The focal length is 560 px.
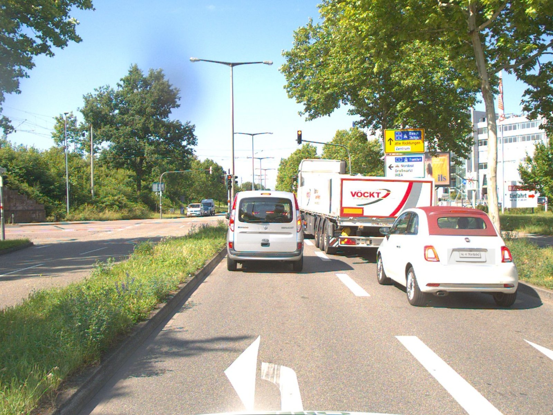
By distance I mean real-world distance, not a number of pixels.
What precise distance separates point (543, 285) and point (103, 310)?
7.81 metres

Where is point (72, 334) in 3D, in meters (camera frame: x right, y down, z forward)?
(-1.79, 1.06, 4.90)

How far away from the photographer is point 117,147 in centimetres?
7856

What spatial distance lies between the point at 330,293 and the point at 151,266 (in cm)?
359

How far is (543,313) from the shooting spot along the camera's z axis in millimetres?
7940

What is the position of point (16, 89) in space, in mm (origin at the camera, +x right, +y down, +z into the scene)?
(-10714, -4658, 22986)

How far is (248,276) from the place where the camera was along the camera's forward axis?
1183 cm

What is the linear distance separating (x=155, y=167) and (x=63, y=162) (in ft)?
40.7

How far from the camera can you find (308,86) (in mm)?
29394

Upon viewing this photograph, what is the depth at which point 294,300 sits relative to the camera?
8.94m

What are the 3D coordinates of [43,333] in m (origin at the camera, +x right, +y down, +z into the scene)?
(-2.16, 1.11, 5.17)

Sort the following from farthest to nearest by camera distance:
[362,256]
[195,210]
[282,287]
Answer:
[195,210] > [362,256] > [282,287]

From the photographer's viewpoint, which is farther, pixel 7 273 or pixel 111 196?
pixel 111 196

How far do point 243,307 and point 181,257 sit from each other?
5072mm

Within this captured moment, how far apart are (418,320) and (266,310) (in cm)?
211

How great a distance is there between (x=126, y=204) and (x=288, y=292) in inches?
2256

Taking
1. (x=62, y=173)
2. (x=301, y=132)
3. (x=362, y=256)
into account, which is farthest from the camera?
(x=62, y=173)

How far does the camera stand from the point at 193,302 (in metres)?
8.68

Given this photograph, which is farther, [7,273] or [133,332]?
[7,273]

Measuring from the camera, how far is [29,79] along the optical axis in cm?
2201

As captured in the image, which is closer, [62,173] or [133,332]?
[133,332]

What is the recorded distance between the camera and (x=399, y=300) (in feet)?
29.6

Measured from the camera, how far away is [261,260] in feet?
42.6
